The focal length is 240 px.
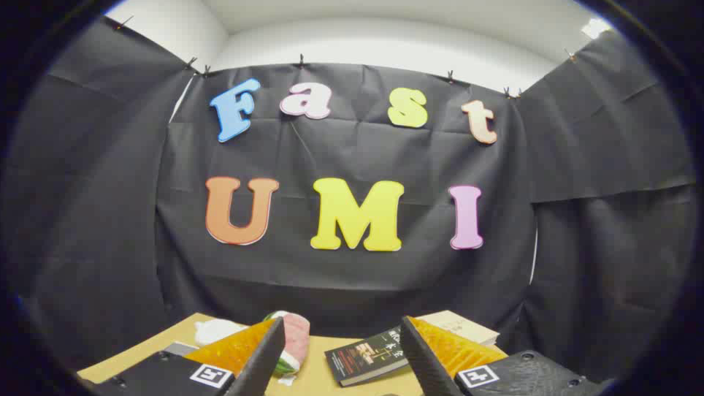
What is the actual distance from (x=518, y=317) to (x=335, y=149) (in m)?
1.312

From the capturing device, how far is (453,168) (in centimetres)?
98.3

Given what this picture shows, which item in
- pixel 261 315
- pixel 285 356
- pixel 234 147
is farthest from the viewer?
pixel 234 147

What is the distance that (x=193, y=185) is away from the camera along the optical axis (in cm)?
87.9

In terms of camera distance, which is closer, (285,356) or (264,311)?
(285,356)

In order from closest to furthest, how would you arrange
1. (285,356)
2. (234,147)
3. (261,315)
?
(285,356) < (261,315) < (234,147)

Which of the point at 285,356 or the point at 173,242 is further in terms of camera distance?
the point at 173,242

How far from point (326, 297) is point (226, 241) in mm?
481

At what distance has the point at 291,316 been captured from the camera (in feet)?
1.992

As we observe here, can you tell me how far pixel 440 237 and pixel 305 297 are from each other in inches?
23.76

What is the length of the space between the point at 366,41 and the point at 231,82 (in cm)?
82.3

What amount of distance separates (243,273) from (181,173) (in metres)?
0.596

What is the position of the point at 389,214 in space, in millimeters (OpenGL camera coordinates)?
(148, -73, -917)

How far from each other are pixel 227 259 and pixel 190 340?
424 mm

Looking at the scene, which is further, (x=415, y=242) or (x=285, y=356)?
(x=415, y=242)

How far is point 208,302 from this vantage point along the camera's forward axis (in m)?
0.796

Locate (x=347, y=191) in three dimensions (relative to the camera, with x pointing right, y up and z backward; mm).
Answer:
(-19, 28, -924)

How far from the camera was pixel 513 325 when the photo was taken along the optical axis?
81.5 cm

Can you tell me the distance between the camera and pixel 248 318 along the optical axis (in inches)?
30.74

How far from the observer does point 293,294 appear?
2.671 ft

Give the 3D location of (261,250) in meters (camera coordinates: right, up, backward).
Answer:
(-0.357, -0.233, -0.852)

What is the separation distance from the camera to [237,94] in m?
0.999

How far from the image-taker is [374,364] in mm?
447
